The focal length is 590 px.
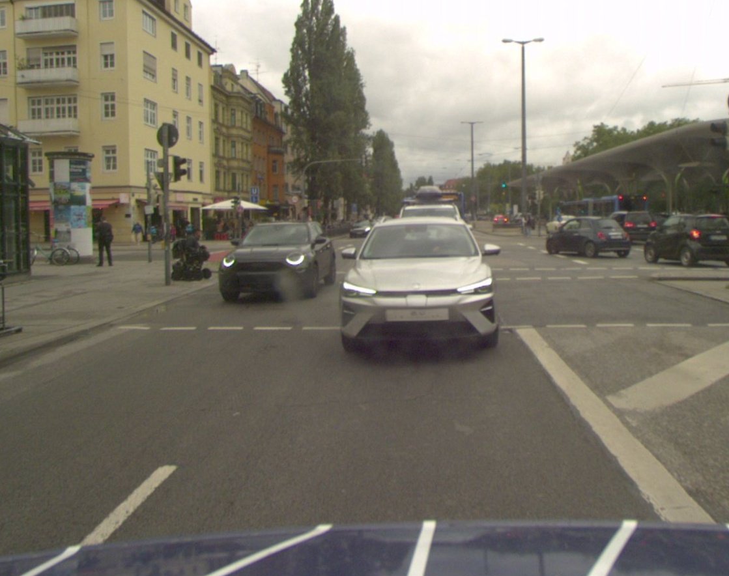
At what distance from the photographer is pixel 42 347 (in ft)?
27.7

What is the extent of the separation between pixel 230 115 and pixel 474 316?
198 ft

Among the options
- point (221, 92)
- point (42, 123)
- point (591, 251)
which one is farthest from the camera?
point (221, 92)

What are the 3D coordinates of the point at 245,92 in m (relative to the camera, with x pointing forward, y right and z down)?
(61.33, -11.99, -20.28)

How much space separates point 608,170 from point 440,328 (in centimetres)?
6460

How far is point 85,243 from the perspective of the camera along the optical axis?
23185 mm

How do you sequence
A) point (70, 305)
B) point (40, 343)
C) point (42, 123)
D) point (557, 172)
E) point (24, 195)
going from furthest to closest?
point (557, 172), point (42, 123), point (24, 195), point (70, 305), point (40, 343)

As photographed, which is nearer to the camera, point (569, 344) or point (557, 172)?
point (569, 344)

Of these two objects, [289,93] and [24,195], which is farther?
[289,93]

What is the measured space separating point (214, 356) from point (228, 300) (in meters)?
3.94

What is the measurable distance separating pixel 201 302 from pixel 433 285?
7.74 meters

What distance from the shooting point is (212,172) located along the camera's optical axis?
57314mm

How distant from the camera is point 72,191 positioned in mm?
22780

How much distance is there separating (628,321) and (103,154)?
137 ft

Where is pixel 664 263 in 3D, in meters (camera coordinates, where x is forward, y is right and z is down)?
(18.28, 9.79, -0.78)

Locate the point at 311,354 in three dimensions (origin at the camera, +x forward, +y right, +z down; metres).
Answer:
(7.59, -0.60, 0.79)

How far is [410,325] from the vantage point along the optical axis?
233 inches

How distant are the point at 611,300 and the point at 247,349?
21.3 feet

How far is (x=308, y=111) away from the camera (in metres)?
67.4

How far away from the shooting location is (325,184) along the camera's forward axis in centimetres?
6752

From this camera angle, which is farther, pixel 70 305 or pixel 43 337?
pixel 70 305

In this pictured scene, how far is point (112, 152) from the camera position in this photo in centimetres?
4275

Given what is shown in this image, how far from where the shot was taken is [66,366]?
7.63 metres
